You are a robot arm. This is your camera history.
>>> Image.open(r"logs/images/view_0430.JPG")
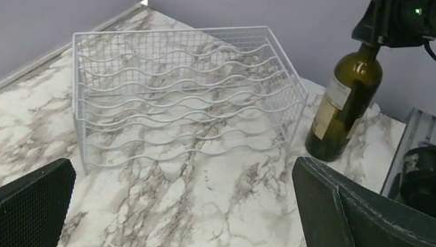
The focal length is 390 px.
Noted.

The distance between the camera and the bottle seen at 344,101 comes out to 62.6cm.
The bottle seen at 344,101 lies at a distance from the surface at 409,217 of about 56.3cm.
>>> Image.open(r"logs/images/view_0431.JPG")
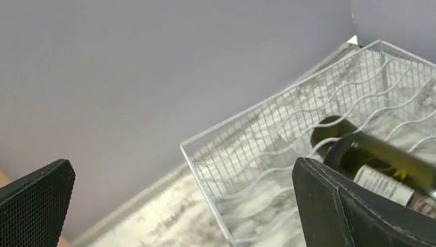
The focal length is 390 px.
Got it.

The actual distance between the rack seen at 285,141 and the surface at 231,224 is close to 20.1cm.
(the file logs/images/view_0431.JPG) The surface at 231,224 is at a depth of 64.1cm.
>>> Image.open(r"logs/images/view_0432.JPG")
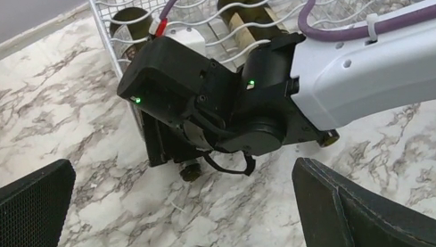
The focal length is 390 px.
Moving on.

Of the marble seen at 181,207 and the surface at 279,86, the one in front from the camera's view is the surface at 279,86.
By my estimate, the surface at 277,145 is 32.5cm from the camera.
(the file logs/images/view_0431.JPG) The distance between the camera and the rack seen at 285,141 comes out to 74.9cm.
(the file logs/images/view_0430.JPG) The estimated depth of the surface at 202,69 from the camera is 88.3cm.
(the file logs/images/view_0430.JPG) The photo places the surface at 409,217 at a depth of 8.9cm.
